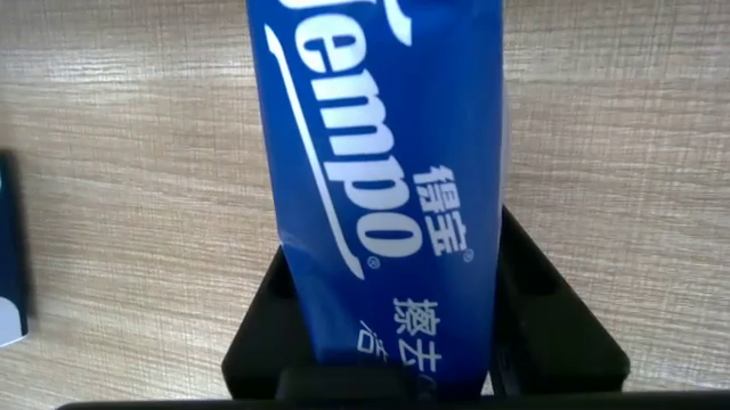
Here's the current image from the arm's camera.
How much distance separates the camera from point [587, 317]? The depth is 3.0 in.
What is the distance between the camera and point [37, 59]? Looks like 6.2 in.
How far away from the viewer does point [222, 342] sit? Estimated at 6.3 in.
Depth estimate for point [21, 327], please. 7.2 in.
Point [251, 375] or point [181, 106]: which one is nearer the camera? Point [251, 375] is in front.
Estimate the distance from the camera to point [541, 319]. Point [541, 319] sits about 3.0 in away.
